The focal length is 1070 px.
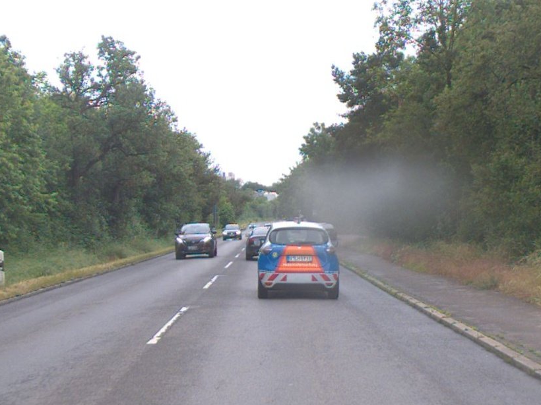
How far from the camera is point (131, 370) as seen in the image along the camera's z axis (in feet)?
36.5

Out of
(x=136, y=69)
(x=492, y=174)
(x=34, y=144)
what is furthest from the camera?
(x=136, y=69)

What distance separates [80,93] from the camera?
54.0 m

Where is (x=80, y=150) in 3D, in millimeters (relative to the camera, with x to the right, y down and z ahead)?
(-9026, -2369, 50933)

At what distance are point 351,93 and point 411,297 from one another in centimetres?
4106

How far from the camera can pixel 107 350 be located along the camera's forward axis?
527 inches

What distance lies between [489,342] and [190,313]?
6308 mm

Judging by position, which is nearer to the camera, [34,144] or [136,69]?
[34,144]

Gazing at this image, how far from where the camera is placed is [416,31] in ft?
162

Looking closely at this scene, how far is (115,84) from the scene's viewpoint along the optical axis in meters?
54.7

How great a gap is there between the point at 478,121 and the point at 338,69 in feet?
128

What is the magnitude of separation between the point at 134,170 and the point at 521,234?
42.6 metres

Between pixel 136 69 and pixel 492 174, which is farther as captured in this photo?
pixel 136 69

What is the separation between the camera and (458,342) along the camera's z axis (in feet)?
45.7

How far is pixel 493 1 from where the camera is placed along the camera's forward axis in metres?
47.1

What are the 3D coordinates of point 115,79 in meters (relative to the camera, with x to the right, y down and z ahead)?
(-7.89, -5.97, 54.45)

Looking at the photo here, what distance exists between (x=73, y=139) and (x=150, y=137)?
4.36 m

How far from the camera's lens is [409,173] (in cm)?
5163

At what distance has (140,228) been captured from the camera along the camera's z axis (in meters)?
77.3

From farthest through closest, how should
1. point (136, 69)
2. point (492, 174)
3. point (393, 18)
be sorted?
1. point (136, 69)
2. point (393, 18)
3. point (492, 174)

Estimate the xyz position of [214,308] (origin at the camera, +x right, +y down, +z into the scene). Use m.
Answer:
(-1.00, 1.83, 19.17)

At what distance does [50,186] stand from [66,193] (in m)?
1.15
